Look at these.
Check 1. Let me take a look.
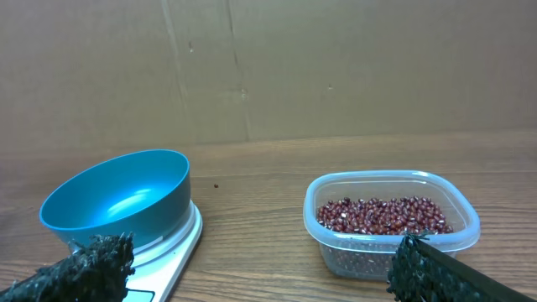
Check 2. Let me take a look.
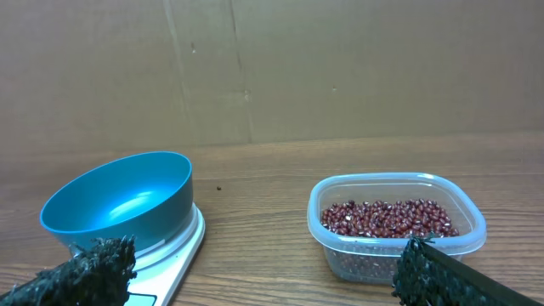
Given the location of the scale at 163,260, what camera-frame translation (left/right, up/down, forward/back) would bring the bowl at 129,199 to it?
8.3 cm right, 5.5 cm down, 8.6 cm back
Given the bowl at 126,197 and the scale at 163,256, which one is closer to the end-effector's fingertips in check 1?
the scale
